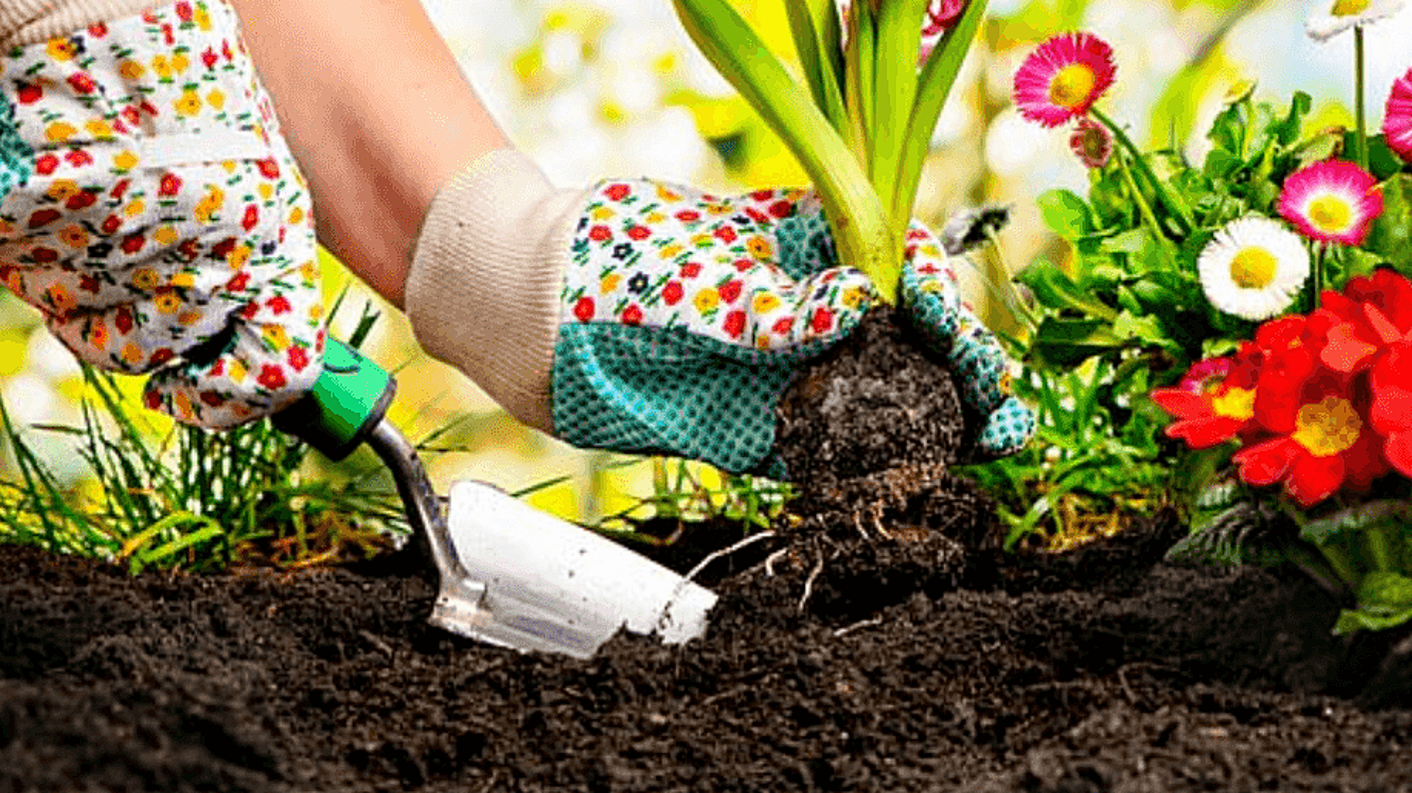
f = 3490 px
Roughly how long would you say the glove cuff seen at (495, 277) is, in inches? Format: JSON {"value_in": 3.7}
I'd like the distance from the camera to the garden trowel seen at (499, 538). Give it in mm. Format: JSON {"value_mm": 1184}
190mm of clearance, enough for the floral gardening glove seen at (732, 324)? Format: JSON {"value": true}
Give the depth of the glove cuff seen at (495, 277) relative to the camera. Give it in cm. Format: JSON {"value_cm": 127.3}
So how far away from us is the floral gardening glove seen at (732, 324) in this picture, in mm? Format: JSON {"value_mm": 1226}
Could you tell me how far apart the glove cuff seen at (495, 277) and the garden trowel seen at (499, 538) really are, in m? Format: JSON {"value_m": 0.125}
